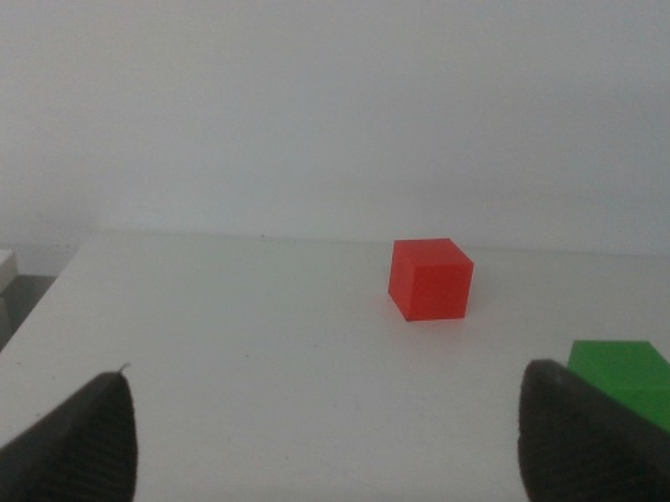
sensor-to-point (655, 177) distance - 664mm
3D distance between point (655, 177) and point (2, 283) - 648mm
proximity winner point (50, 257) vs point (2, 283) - point (2, 283)
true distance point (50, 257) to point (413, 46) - 429mm
